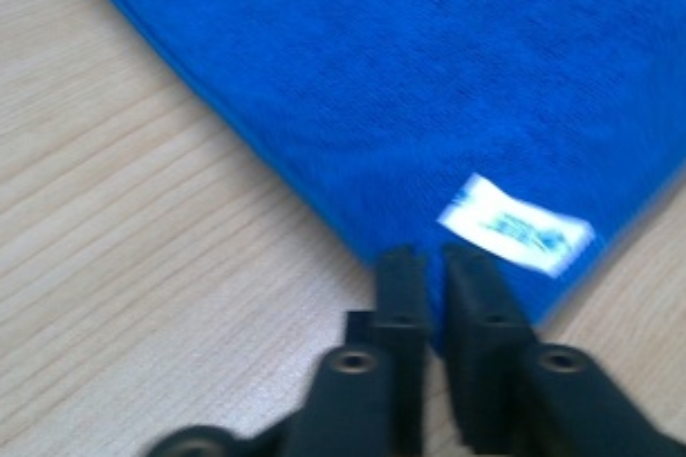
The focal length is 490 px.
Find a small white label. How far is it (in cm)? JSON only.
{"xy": [514, 225], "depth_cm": 13.3}
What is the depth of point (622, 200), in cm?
14.3
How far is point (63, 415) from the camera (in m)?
0.124
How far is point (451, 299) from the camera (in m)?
0.093
